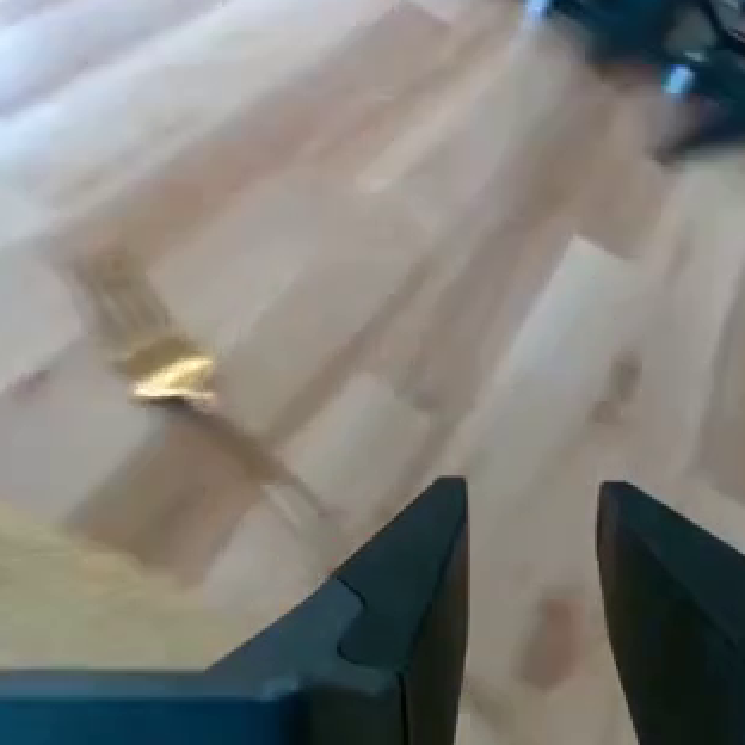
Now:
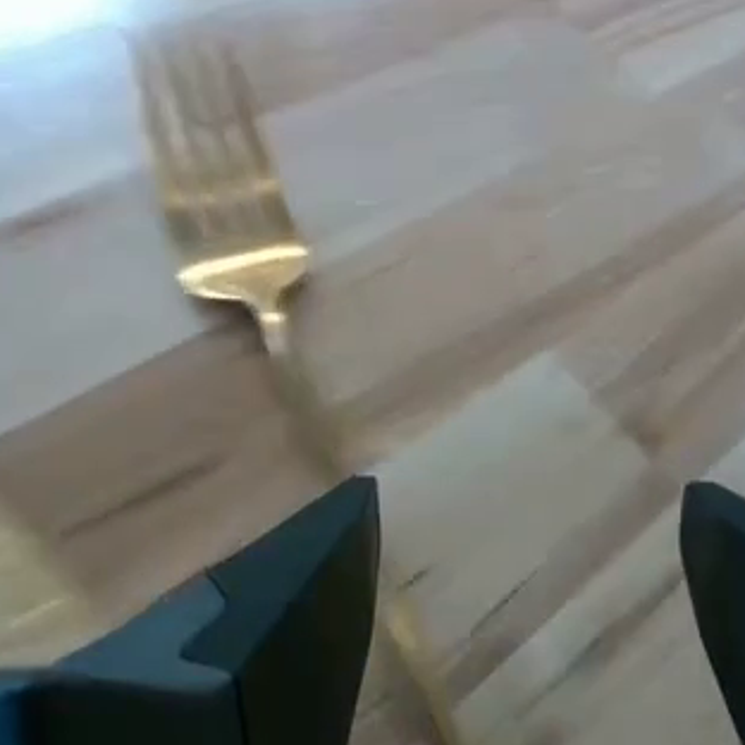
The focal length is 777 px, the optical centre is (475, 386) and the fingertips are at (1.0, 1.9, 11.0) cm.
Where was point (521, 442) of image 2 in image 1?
[365, 427]
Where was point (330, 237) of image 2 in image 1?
[216, 341]
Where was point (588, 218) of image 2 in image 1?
[360, 286]
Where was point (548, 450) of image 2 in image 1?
[381, 427]
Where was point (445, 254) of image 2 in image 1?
[286, 331]
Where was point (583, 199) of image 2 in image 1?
[353, 275]
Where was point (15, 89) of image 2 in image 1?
out of view
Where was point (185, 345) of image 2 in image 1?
[153, 428]
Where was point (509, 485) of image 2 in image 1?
[366, 452]
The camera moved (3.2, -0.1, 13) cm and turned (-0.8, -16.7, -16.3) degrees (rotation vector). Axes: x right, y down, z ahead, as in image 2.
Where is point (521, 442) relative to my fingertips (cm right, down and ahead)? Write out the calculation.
Same point in image 1: (365, 427)
Lens distortion: small
Corrected for the turn = (365, 427) rotated by (0.8, 16.7, 16.3) degrees = (584, 416)
Parallax in x = 584 − 521 = 63 px
Pixels from centre = 584 − 475 = 109 px
Depth = (focal length × move right − pixels from centre × move ahead) ÷ parallax = (777 × 3.2 − 109 × 13) ÷ 63 = (2486.4 − 1417) ÷ 63 = 1069.4 ÷ 63 = 17.0 cm
Right of the camera = (x − centre x) × depth ÷ focal length = (521 − 475) × 17.0 ÷ 777 = 1.0 cm
Down from the camera = (y − centre y) × depth ÷ focal length = (442 − 386) × 17.0 ÷ 777 = 1.2 cm
Offset = (right, down, depth) − fingertips = (1.0, 1.2, 17.0) − (1.0, 1.9, 11.0) = (0.0, -0.7, 6.0) cm
Is that point where the fingertips would close? no
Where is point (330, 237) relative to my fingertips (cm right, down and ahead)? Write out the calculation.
Same point in image 1: (216, 341)
Lens distortion: small
Corrected for the turn = (216, 341) rotated by (0.8, 16.7, 16.3) degrees = (471, 296)
Parallax in x = 471 − 330 = 141 px
Pixels from centre = 471 − 475 = -4 px
Depth = (focal length × move right − pixels from centre × move ahead) ÷ parallax = (777 × 3.2 − (-4) × 13) ÷ 141 = (2486.4 − (-52)) ÷ 141 = 2538.4 ÷ 141 = 18.0 cm
Right of the camera = (x − centre x) × depth ÷ focal length = (330 − 475) × 18.0 ÷ 777 = -3.4 cm
Down from the camera = (y − centre y) × depth ÷ focal length = (237 − 386) × 18.0 ÷ 777 = -3.5 cm
Offset = (right, down, depth) − fingertips = (-3.4, -3.5, 18.0) − (1.0, 1.9, 11.0) = (-4.4, -5.4, 7.0) cm
Is that point where the fingertips would close? no
